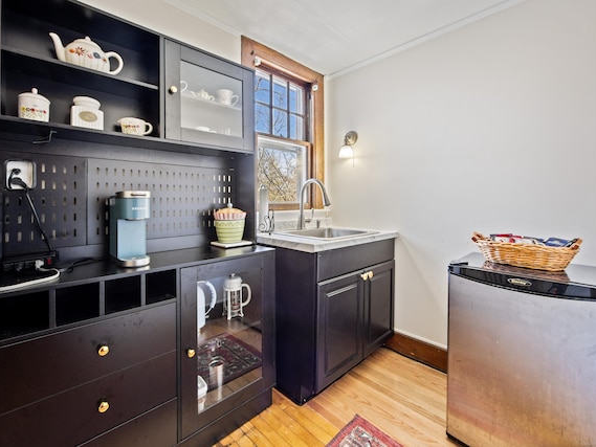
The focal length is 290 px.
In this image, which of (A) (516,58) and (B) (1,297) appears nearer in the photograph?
(B) (1,297)

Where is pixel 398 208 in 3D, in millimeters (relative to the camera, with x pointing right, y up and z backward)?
(791, 116, -2350)

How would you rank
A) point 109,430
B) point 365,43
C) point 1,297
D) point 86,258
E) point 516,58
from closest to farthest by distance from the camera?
point 1,297
point 109,430
point 86,258
point 516,58
point 365,43

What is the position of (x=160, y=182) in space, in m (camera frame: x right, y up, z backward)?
(-0.78, 0.23, -1.60)

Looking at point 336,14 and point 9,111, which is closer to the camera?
point 9,111

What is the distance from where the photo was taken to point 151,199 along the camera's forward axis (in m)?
1.56

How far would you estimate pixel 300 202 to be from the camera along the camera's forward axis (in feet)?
7.90

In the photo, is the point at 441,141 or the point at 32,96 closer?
the point at 32,96

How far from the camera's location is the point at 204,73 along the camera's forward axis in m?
1.52

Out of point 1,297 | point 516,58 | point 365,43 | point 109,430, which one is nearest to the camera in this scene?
point 1,297

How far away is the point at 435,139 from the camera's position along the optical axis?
7.04 feet

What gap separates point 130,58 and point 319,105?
1704mm

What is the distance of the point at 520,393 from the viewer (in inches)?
50.8

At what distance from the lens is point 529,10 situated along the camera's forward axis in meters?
1.78

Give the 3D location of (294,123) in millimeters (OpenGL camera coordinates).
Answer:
(-36, 922, -2662)

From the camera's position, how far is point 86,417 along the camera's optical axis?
100 cm

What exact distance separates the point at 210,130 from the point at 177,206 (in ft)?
1.58

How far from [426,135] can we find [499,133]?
0.44 m

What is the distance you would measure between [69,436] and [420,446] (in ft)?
4.92

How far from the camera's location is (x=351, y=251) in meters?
1.86

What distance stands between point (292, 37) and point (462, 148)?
57.0 inches

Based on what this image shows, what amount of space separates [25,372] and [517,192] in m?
2.48

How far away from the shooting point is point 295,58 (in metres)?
2.45
